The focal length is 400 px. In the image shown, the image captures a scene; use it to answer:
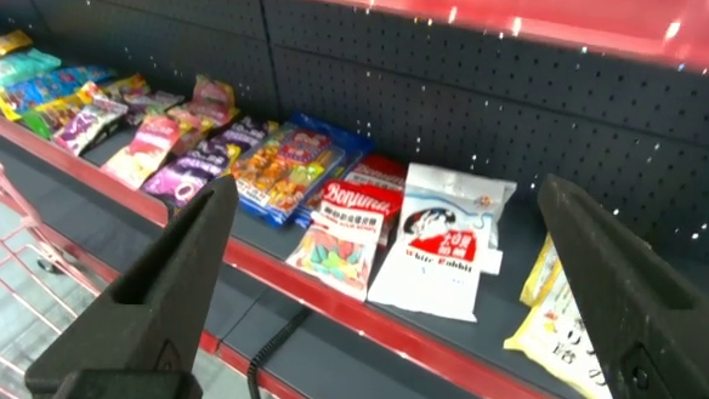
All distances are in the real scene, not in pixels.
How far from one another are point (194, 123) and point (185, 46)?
19.0 centimetres

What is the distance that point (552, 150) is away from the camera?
1.911 feet

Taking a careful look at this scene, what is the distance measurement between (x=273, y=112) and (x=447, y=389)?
67.2 centimetres

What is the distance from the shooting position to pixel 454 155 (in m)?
0.675

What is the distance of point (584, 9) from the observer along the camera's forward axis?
0.616 ft

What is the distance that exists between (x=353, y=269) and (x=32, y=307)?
3.353 feet

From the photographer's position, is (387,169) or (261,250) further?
(387,169)

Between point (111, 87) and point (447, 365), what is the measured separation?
3.087 ft

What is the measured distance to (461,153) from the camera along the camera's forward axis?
664 mm

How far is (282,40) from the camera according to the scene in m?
0.706

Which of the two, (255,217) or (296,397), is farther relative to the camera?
(296,397)

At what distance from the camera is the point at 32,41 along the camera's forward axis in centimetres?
116.7

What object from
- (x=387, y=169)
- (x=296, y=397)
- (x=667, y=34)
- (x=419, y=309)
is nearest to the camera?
(x=667, y=34)

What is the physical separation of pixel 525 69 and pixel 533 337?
0.343 meters

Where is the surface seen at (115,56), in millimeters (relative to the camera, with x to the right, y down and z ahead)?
(-599, -361, 1010)

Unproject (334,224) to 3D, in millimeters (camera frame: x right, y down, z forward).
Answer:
(-28, 37, 583)

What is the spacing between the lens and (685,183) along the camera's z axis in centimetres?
52.0

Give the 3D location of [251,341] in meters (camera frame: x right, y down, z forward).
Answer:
(-0.231, 0.323, 0.907)

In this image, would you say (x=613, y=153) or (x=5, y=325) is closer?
(x=613, y=153)

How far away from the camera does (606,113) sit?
51.5 centimetres

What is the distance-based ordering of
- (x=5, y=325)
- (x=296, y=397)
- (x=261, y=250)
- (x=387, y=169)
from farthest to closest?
(x=5, y=325), (x=296, y=397), (x=387, y=169), (x=261, y=250)

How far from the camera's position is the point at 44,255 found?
1.048 m

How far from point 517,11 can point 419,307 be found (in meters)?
0.387
